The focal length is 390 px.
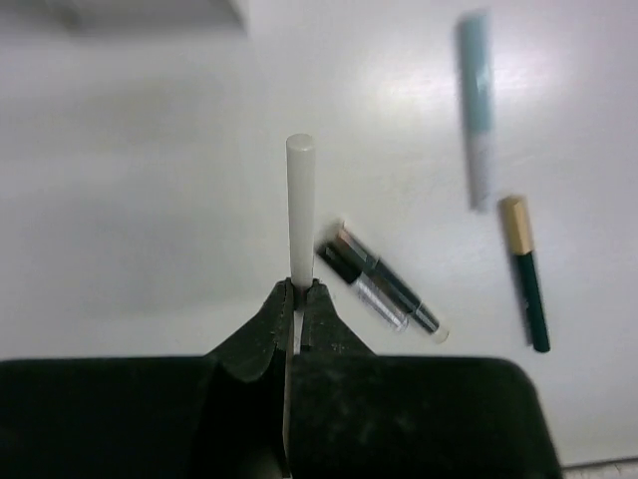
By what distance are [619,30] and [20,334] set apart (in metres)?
0.461

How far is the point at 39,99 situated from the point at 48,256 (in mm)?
105

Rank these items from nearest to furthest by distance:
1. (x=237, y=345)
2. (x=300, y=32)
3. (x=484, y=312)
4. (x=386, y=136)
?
(x=237, y=345), (x=300, y=32), (x=386, y=136), (x=484, y=312)

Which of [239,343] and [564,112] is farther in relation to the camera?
[564,112]

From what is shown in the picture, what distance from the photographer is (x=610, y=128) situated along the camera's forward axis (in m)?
0.263

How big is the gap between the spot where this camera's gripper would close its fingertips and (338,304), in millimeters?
150

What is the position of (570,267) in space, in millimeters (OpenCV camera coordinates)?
(190, 21, 296)

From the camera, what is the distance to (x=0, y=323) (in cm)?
28.5

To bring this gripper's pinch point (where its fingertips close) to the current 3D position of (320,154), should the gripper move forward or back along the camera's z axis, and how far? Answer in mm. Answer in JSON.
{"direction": "forward", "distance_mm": 109}

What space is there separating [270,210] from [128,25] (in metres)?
0.138

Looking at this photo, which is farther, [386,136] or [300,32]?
[386,136]

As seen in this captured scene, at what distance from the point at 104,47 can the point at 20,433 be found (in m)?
0.260

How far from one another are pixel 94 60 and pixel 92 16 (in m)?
0.023

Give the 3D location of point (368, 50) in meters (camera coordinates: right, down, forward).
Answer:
(0.028, -0.116, 0.239)

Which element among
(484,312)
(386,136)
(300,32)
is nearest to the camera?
(300,32)

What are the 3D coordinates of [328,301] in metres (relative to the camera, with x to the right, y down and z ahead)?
(0.002, 0.019, 0.119)

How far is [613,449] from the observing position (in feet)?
1.182

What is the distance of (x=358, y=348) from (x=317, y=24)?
213 mm

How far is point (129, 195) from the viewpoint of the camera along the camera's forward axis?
260 mm

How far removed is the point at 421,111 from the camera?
252 millimetres

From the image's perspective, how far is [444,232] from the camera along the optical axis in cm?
28.1

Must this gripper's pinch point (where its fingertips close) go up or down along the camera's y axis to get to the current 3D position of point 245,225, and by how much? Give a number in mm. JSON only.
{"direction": "up", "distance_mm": 29}

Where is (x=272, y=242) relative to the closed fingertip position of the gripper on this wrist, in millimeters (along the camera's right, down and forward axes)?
(-29, -16, 127)

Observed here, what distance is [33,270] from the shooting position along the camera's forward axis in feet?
0.895

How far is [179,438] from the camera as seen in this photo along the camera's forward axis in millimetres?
32

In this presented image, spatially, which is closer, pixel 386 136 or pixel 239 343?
pixel 239 343

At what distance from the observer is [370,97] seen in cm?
24.8
